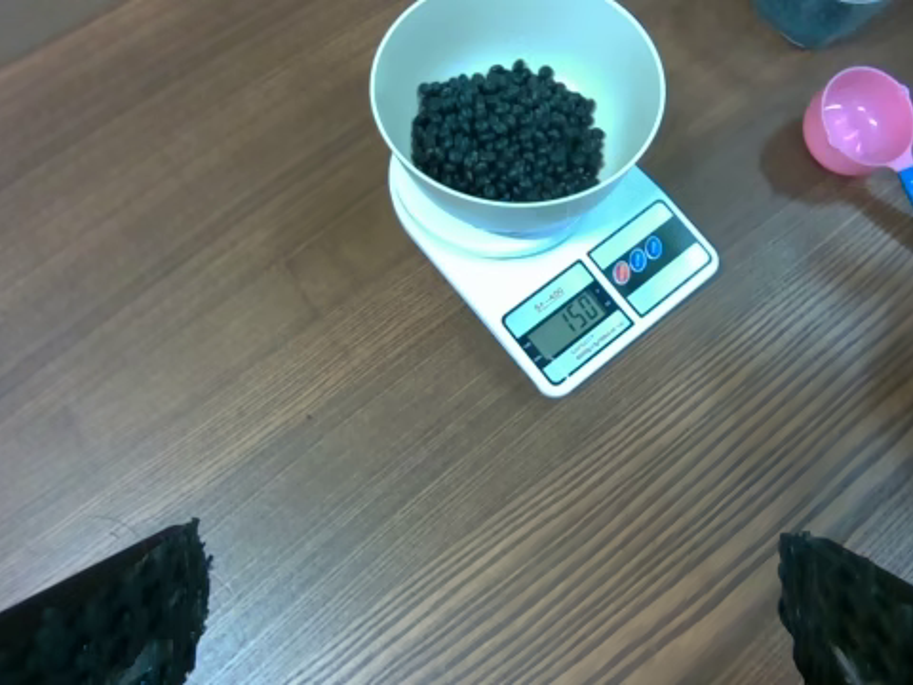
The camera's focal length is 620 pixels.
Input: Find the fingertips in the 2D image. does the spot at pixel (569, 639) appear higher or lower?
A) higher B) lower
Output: B
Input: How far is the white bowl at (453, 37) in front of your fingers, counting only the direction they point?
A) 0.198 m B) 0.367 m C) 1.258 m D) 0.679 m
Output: B
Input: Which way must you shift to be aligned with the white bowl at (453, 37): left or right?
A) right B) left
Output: B
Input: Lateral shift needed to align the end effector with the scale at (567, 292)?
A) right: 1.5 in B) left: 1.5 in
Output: A
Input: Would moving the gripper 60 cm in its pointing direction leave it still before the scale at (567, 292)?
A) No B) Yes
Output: A
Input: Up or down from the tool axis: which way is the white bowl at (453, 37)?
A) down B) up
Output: B
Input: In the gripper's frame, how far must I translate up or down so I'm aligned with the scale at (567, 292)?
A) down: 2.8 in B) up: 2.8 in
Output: A
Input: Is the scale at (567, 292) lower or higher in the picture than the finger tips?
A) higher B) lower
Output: A
